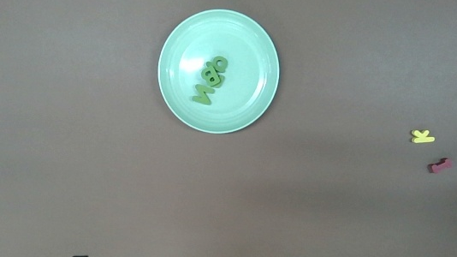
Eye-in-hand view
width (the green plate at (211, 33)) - 19.8 cm
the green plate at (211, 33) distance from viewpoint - 55.3 cm
